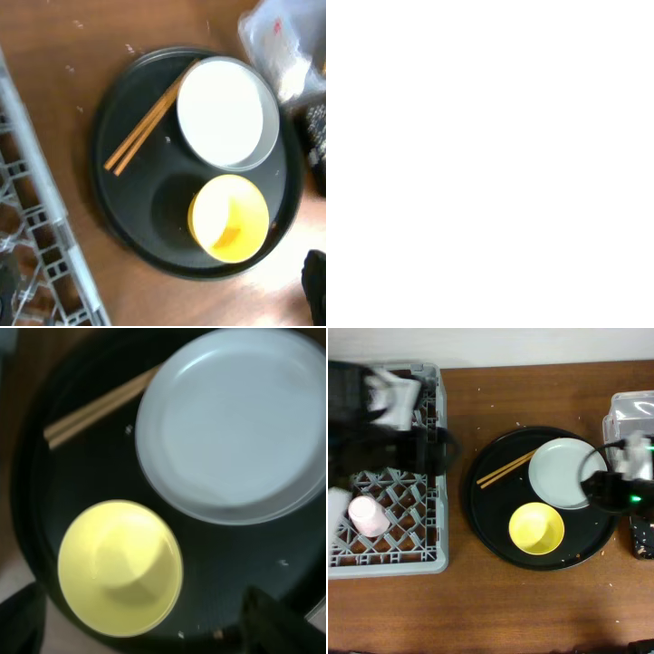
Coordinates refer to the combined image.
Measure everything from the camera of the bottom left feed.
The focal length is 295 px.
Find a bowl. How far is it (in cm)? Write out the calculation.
Location: (120, 568)
Edge pixels: (120, 500), (120, 637)
Apparent size = 637 - 500 = 137 px
Physical size ≈ 12.8 cm
Depth = focal length * physical size / apparent size = 295 * 12.8 / 137 = 27.6 cm
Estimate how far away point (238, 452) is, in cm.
28.8
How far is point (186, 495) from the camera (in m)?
0.30
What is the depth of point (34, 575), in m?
0.35
